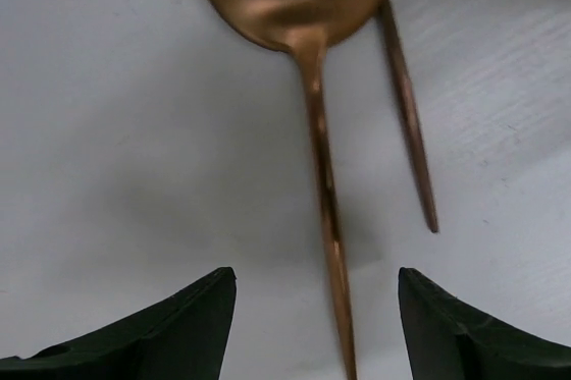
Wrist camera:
> If you stuck a marker halfway between the copper utensil at (391, 34) and the copper spoon at (298, 18), which side of the marker would the copper utensil at (391, 34) be on, left or right?
A. right B. left
A
> If a robot that mixes up left and right were told to grab the one on the left in this view, which of the copper spoon at (298, 18) or the copper utensil at (391, 34) would it grab?
A. the copper spoon B. the copper utensil
B
